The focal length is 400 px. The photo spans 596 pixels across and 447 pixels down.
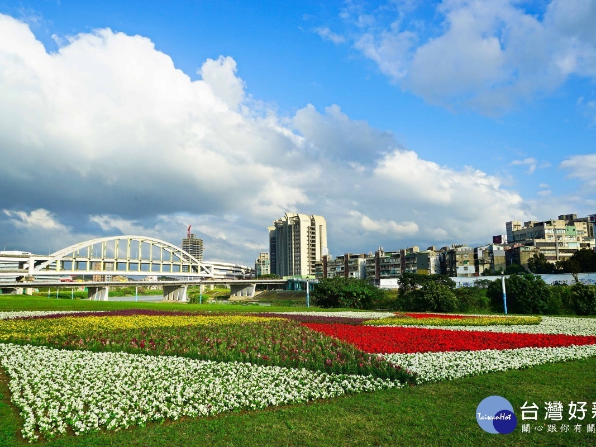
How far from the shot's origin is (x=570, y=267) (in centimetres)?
7041

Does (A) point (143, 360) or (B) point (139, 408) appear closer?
(B) point (139, 408)

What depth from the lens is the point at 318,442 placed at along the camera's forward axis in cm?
637

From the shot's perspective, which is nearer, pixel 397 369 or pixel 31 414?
pixel 31 414

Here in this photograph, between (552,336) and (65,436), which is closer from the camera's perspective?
(65,436)

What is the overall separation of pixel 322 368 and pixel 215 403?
11.5 ft

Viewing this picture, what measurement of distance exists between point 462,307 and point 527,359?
88.7ft

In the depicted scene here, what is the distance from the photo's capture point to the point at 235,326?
1992cm

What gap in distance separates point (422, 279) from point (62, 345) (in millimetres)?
32940

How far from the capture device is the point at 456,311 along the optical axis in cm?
3578

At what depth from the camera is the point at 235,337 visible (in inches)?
637

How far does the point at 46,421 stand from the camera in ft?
24.5

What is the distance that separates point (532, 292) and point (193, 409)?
33.1 meters

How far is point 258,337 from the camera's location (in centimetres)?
1613

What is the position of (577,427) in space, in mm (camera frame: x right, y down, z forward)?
(4696, 3436, 6598)

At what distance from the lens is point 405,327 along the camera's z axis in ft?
68.2

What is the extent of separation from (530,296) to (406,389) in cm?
2931

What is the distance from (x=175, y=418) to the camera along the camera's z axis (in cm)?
771

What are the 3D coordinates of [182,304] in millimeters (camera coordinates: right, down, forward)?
(-12572, 8892, 44383)

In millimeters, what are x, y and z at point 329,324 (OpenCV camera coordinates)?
(1700, 5446, 21637)

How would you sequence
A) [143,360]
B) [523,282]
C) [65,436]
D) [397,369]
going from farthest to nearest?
[523,282] > [143,360] > [397,369] > [65,436]

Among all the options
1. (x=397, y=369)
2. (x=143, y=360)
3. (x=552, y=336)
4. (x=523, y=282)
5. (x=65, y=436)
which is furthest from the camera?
(x=523, y=282)

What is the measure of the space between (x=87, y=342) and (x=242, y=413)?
9.91 meters
